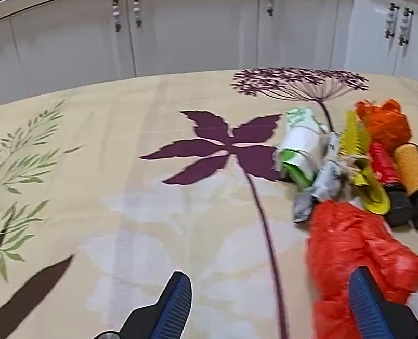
[request] camera to the red plastic bag located at (x=349, y=259) distance pls
(a) 5 in (b) 3 in (c) 7 in
[reply] a
[request] How much distance separates the camera from the spot at (x=188, y=151)?
(a) 10 in (b) 6 in
[reply] a
[request] Camera distance of the flowered tablecloth located at (x=58, y=212)?
(a) 9 in (b) 5 in
[reply] a
[request] the depth at the spot at (x=25, y=66)?
(a) 134 in (b) 39 in (c) 72 in (d) 21 in
[reply] b
[request] Compute the depth of the spot at (x=25, y=239) in camera coordinates.
(a) 8 in (b) 15 in (c) 28 in
[reply] a
[request] Say the depth of the spot at (x=328, y=150).
(a) 20 in (b) 9 in (c) 4 in
[reply] b
[request] Depth comparison between the spot at (x=346, y=36) and the spot at (x=213, y=279): which is farther?
(a) the spot at (x=213, y=279) (b) the spot at (x=346, y=36)
[reply] b
